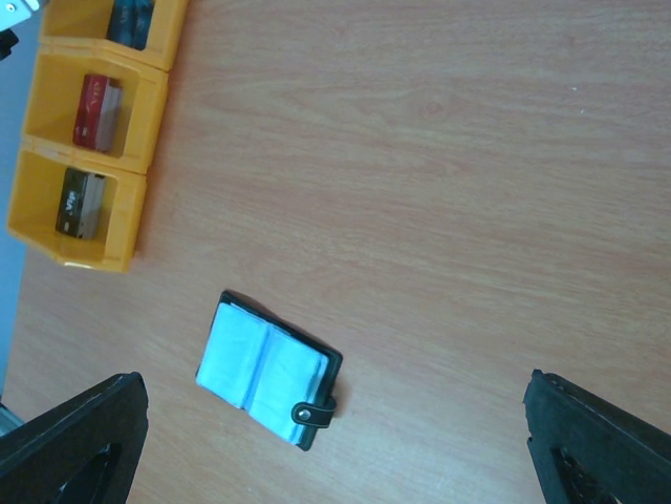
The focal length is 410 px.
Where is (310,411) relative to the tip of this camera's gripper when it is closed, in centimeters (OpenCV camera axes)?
(-2.0, 10.9, 26.7)

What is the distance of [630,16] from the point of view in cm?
28.9

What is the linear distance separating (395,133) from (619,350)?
240mm

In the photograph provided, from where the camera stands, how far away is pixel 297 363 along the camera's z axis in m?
0.39

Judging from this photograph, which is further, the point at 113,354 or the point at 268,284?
the point at 113,354

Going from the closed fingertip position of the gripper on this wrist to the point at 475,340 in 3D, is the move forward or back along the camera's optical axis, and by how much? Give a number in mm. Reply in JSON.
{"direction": "forward", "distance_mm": 236}

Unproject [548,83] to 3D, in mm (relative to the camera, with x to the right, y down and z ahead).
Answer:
(165, -126, 312)

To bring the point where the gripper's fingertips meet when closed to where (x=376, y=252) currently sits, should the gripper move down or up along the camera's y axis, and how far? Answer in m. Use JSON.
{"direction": "up", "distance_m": 0.031}

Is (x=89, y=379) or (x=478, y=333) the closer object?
(x=478, y=333)

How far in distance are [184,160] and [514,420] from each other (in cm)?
43.3

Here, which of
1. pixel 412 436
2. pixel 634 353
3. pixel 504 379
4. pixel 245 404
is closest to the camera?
pixel 634 353

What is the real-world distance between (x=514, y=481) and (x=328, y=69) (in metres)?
0.39

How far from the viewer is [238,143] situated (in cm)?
45.2

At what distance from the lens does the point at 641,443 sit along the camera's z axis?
0.199 ft

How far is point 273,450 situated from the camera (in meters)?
0.42

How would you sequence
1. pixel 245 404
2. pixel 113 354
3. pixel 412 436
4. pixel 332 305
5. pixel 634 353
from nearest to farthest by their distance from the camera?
pixel 634 353
pixel 412 436
pixel 332 305
pixel 245 404
pixel 113 354

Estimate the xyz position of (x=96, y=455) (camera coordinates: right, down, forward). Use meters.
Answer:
(-0.045, 0.039, 0.078)

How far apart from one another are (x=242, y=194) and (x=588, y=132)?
32.2cm

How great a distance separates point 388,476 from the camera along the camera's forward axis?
0.36 metres

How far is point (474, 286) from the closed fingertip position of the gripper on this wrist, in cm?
26.3

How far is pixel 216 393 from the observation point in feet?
1.43

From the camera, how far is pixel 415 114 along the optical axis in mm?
360

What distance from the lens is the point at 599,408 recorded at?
0.235ft

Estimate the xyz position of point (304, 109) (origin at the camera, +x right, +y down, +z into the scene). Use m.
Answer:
(-0.028, -0.139, 0.413)

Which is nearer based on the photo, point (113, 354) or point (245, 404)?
point (245, 404)

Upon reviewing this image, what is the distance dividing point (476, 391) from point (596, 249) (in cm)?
14.0

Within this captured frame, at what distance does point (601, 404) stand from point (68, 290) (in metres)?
0.67
